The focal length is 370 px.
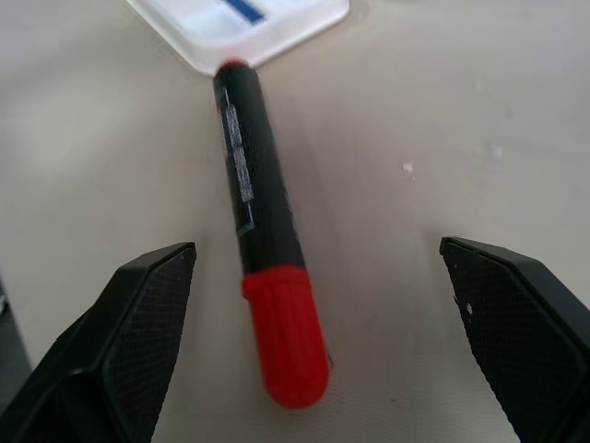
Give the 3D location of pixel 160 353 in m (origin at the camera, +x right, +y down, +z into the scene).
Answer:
(-0.027, 0.027, 0.074)

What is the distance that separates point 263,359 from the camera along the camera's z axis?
0.297 feet

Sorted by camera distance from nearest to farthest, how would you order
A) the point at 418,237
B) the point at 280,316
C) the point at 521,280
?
the point at 521,280 < the point at 280,316 < the point at 418,237

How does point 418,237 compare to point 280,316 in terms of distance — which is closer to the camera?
point 280,316

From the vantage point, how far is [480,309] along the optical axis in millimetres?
81

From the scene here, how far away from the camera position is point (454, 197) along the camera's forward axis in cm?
12.4

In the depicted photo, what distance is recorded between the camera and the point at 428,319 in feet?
0.333

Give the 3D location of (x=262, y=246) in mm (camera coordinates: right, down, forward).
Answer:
(-8, 7, 102)

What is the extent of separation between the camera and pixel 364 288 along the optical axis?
11.0 centimetres

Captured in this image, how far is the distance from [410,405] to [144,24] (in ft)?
0.700

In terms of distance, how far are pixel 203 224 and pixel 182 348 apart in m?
0.043

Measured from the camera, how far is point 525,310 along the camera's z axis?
6.7 centimetres

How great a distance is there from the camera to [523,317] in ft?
0.220

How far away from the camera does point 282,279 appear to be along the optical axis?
0.096 metres

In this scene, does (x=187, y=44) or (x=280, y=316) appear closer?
(x=280, y=316)

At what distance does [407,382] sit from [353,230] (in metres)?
0.048

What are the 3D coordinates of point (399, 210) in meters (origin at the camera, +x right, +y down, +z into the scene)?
(0.037, -0.003, 0.122)

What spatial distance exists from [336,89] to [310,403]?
12.1 centimetres

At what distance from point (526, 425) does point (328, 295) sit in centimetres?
5.7

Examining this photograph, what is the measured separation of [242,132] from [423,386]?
0.094 metres

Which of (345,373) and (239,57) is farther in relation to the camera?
(239,57)

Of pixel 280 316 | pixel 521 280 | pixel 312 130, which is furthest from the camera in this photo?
pixel 312 130

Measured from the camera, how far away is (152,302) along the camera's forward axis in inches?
2.80
